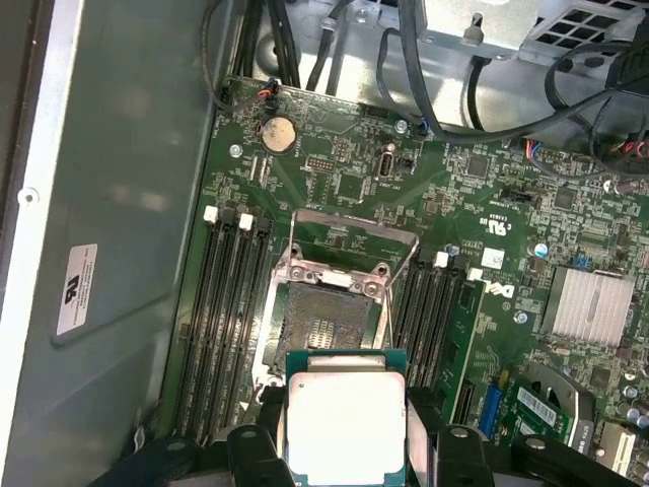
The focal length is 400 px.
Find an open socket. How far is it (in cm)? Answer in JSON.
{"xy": [325, 314], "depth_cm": 24.7}
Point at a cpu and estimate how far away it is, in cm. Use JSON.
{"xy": [347, 422], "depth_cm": 13.9}
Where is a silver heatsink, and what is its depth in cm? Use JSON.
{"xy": [592, 303], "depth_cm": 24.3}
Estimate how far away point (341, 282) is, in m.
0.245
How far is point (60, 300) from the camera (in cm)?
13.0
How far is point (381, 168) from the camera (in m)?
0.237
